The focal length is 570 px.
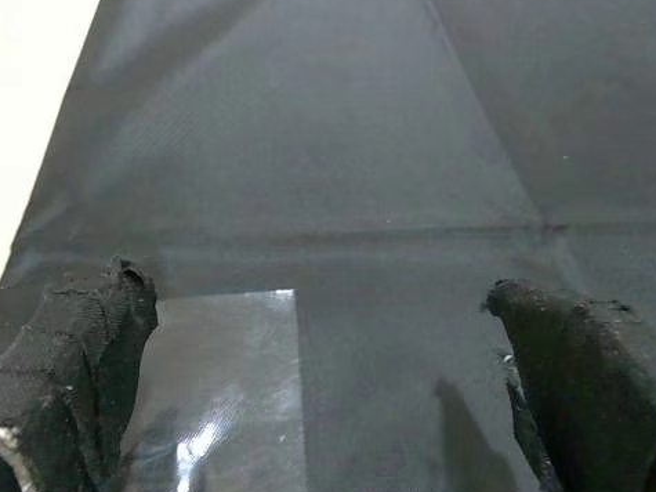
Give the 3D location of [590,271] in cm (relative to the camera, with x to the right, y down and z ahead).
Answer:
(9.1, 0.9, 20.2)

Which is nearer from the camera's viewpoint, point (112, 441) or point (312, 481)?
point (112, 441)

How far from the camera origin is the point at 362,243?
205 millimetres

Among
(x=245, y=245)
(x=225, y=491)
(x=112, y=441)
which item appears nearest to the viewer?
(x=112, y=441)

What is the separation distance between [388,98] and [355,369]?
0.487 ft

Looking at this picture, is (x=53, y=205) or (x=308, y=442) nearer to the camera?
(x=308, y=442)

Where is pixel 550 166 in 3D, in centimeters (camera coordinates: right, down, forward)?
(9.2, -3.3, 23.9)

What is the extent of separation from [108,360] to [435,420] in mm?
107

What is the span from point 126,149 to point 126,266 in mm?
150

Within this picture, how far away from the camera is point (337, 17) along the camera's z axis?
317 mm

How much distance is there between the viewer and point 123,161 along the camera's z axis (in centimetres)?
22.9

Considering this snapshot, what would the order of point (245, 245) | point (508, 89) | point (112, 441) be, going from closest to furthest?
point (112, 441), point (245, 245), point (508, 89)

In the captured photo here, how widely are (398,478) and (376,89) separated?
0.185 meters

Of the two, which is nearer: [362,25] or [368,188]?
[368,188]

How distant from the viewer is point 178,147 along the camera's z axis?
0.236 metres

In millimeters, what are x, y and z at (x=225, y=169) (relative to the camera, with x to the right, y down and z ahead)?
(-42, -31, 229)

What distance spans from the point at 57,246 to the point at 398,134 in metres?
0.149

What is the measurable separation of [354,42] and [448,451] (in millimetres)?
221

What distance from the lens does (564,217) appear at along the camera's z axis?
0.218 meters

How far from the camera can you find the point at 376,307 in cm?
18.6

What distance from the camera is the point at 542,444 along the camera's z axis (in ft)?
0.299

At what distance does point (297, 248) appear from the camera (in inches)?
7.96

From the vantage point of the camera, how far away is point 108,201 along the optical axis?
8.40 inches
